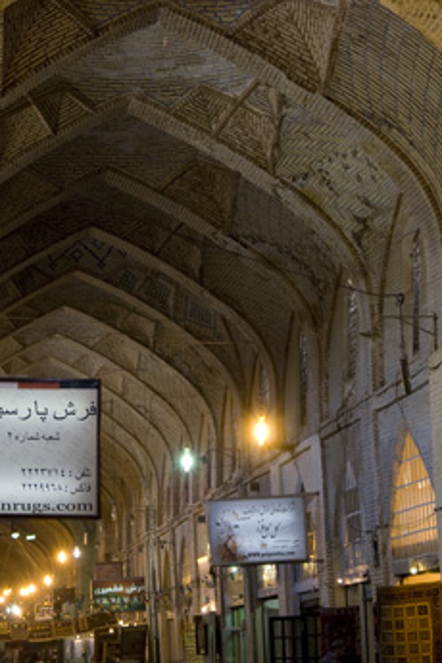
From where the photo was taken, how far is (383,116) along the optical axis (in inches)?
572

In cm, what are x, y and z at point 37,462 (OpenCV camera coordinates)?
(-135, 96, 1141)

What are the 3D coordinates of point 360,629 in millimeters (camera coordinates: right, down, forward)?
(1554, 3317, 17537)

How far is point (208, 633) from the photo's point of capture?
83.5 feet

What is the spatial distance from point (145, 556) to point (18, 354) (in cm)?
909

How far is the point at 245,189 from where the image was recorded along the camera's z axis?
733 inches

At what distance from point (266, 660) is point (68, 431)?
1168 cm

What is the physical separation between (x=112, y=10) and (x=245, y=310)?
24.4 ft

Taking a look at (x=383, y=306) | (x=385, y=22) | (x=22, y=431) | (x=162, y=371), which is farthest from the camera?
(x=162, y=371)

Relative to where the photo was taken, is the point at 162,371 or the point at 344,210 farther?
the point at 162,371

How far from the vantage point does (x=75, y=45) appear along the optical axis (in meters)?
15.0

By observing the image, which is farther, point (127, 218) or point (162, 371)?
point (162, 371)

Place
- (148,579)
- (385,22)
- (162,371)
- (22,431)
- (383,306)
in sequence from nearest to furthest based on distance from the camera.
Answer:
1. (22,431)
2. (385,22)
3. (383,306)
4. (162,371)
5. (148,579)

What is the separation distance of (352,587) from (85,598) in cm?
2281

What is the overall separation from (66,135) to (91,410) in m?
6.35

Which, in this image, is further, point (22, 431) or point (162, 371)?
point (162, 371)

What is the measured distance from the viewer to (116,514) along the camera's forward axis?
127 ft

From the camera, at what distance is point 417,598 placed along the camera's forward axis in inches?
626

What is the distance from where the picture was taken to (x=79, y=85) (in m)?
16.7

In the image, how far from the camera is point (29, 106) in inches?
658

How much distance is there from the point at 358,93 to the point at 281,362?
7576mm

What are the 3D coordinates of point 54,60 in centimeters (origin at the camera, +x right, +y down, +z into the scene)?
(-162, -264, 1497)

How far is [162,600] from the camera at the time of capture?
31.1 metres
